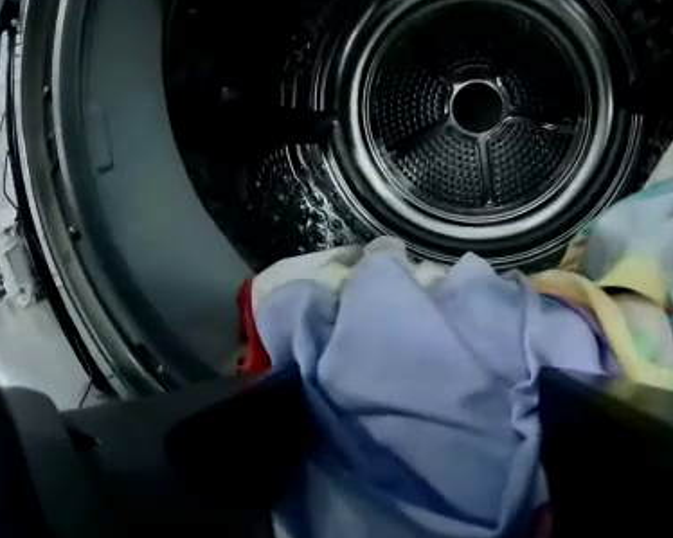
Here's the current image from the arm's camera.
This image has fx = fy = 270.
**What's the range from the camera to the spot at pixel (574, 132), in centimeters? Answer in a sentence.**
The depth is 30.0 cm.

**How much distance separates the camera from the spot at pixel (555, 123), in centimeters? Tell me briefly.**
About 31.3 cm.

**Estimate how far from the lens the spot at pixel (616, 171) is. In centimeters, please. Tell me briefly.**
27.5 cm, roughly.

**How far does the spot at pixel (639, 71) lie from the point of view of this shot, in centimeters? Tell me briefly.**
17.2 cm, roughly.

